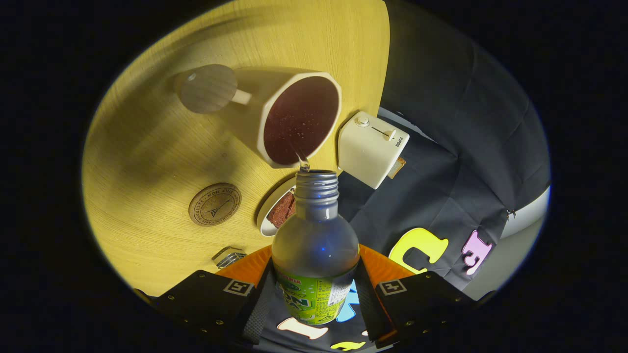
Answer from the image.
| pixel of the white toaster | (370, 147) |
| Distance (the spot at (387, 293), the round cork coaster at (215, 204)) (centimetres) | 22.0 |
